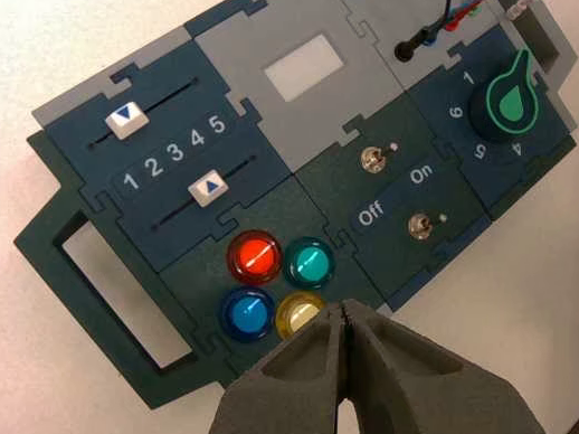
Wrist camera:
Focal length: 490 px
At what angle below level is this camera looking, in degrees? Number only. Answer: 73
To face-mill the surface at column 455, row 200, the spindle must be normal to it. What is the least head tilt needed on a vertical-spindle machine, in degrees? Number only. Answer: 1
